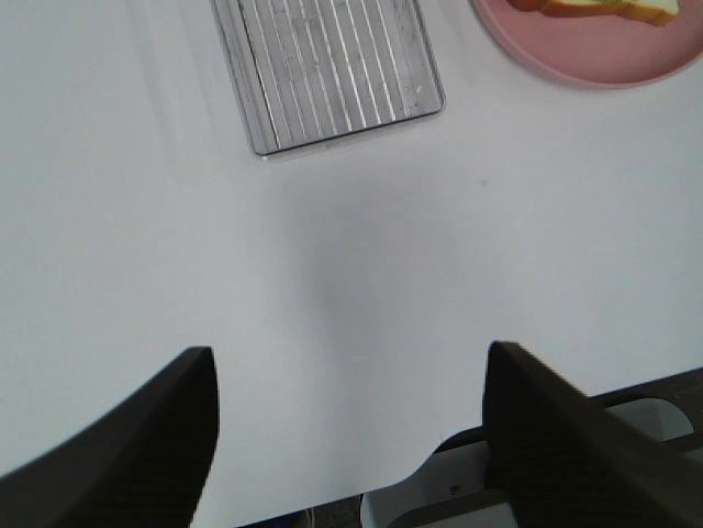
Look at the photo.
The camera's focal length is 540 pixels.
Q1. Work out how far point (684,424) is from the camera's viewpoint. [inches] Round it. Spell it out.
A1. Thirty-six inches.

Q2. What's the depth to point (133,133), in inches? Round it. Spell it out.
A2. Sixteen inches.

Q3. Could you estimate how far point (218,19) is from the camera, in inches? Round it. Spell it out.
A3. Sixteen inches.

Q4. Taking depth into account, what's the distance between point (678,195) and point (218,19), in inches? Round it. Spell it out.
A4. Fifteen inches.

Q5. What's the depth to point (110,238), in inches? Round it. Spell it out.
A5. Fifteen inches.

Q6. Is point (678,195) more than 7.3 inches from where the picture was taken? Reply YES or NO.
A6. YES.

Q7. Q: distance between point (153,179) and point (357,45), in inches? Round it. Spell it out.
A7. Seven inches.

